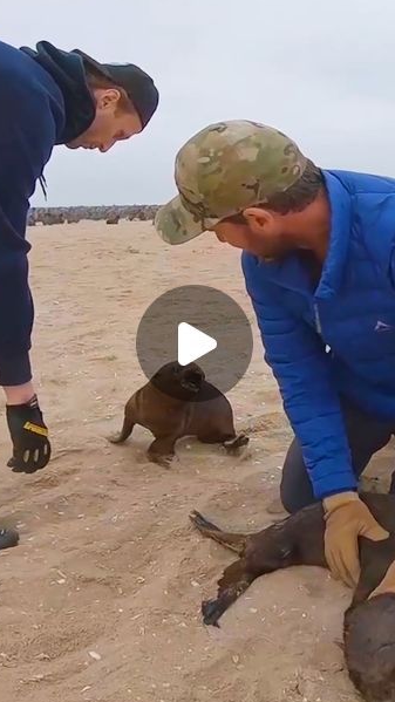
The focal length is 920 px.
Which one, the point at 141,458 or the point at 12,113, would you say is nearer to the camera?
the point at 12,113

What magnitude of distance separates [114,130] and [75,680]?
1644 mm

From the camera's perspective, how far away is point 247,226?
232cm

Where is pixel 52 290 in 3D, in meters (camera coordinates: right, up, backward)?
(-1.25, 0.52, -7.90)

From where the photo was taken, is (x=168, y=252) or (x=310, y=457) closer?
(x=310, y=457)

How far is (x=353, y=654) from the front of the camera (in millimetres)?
2283

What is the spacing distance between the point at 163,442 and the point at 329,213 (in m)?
1.70

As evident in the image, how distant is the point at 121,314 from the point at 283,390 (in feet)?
12.4

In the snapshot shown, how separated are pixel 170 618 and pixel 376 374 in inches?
38.1

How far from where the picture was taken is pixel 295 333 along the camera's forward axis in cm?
289

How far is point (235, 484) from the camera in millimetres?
3522

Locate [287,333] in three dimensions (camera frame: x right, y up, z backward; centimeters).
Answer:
(28, 6, -289)

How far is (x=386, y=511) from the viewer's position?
283 cm

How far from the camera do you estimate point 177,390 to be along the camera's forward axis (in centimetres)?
385

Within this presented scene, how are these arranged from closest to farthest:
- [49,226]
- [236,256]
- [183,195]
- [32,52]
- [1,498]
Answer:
[183,195], [32,52], [1,498], [236,256], [49,226]

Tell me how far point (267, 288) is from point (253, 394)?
1.84 metres

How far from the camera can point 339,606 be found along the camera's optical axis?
262cm

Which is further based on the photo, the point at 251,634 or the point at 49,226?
the point at 49,226

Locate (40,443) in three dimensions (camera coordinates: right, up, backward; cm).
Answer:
(-50, -30, -294)

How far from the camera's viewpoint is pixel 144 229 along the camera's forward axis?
16245 mm

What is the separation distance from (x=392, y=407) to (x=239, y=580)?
746mm

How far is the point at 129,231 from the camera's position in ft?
50.4

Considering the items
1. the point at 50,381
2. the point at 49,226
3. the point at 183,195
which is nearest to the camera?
the point at 183,195
